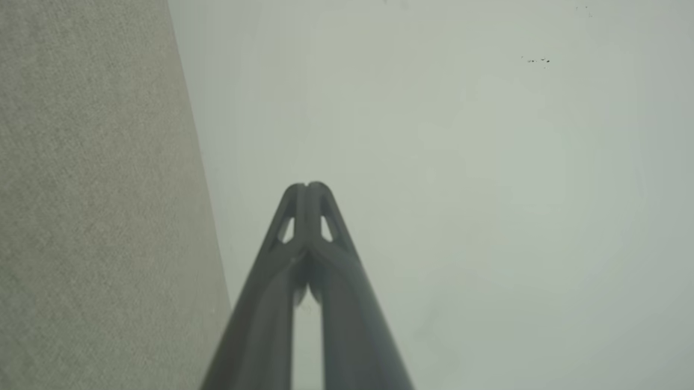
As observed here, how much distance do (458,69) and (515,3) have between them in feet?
0.386

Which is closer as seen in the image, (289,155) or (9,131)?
(9,131)

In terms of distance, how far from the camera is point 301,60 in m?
0.550

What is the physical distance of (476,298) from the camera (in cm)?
91.6

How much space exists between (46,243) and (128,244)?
0.227ft

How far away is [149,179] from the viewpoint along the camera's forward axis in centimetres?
25.6

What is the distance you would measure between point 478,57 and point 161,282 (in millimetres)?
530

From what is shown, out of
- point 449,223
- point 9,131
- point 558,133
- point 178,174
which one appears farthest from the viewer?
point 449,223

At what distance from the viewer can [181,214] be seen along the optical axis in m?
0.317

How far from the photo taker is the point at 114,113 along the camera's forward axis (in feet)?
0.691

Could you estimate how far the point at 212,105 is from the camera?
58.6 cm

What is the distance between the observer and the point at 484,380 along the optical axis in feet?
3.372

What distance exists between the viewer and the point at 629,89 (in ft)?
1.988

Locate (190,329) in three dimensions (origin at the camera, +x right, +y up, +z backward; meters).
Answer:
(-0.150, -0.128, -0.343)

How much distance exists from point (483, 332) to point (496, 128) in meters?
0.596

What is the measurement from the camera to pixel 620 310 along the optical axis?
96.8cm

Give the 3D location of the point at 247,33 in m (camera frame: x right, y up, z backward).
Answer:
(-0.150, 0.242, -0.519)

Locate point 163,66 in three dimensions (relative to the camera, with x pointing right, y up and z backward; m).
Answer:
(-0.148, 0.103, -0.274)

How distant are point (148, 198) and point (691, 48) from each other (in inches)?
30.90

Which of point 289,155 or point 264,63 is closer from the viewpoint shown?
point 264,63

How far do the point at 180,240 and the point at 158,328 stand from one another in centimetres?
7.4

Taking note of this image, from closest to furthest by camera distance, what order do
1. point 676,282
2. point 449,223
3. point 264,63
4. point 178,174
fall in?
point 178,174, point 264,63, point 449,223, point 676,282

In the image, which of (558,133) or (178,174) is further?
(558,133)
